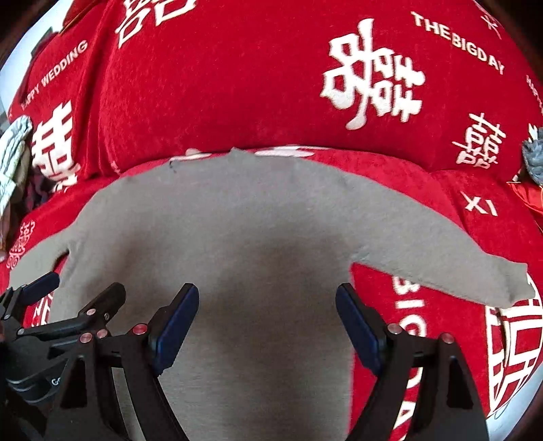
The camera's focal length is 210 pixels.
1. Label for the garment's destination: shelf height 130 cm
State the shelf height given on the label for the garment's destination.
130 cm
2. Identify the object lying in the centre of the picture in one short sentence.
It is a grey long-sleeved top.
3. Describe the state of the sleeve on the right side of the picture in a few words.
Stretched out to the side
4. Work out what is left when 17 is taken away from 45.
28
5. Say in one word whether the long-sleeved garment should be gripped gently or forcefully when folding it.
Gently
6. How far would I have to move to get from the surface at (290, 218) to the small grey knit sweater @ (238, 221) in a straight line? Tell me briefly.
Around 0.060 metres.
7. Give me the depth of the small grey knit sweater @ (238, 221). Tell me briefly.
Roughly 0.242 metres.
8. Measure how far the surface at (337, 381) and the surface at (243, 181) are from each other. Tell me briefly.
~0.262 metres
